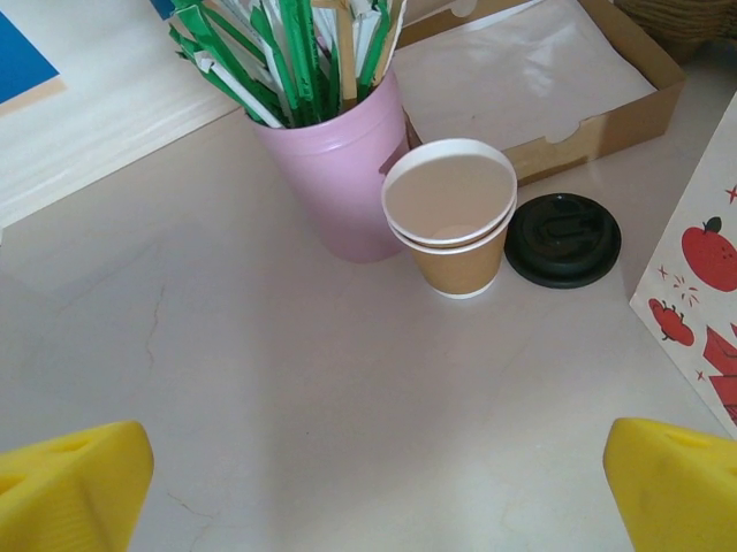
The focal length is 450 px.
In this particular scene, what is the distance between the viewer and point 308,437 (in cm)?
34.4

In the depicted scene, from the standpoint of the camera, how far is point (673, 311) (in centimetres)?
28.2

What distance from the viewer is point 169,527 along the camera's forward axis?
1.101ft

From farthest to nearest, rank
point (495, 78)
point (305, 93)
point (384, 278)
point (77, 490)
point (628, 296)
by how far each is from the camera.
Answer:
point (495, 78) → point (384, 278) → point (628, 296) → point (305, 93) → point (77, 490)

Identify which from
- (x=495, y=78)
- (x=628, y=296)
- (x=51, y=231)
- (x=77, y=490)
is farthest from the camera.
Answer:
(x=51, y=231)

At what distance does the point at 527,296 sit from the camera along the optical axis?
0.356 m

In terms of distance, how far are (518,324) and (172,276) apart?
0.340m

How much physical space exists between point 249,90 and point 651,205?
0.324 metres

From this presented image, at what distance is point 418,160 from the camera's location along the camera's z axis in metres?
0.322

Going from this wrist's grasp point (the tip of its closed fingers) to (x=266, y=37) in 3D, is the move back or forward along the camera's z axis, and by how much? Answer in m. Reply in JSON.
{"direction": "forward", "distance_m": 0.149}

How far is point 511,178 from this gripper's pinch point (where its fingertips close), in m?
0.236

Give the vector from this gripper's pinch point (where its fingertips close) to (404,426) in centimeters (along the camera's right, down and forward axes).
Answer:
(2.4, 7.5, 23.7)

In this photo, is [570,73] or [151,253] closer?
[570,73]

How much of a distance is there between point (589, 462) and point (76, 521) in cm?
29.8

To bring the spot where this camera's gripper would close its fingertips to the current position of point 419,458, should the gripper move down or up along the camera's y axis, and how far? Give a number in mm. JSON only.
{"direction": "down", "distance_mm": 93}

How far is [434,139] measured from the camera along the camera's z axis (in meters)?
0.415

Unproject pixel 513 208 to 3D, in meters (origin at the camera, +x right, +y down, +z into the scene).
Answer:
(0.092, -0.043, 0.289)

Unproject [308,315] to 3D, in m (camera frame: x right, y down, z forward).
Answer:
(-0.054, 0.035, 0.398)

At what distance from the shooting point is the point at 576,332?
0.332 meters

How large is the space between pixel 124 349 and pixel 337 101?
0.310 meters

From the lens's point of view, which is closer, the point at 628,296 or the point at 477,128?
the point at 628,296

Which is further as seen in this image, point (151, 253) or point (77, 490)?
point (151, 253)

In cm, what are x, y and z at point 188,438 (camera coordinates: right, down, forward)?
(-14.8, 13.4, 36.8)

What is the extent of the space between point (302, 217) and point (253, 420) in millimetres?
201

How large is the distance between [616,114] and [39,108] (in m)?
0.583

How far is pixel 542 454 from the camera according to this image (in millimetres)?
298

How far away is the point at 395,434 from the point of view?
0.329 meters
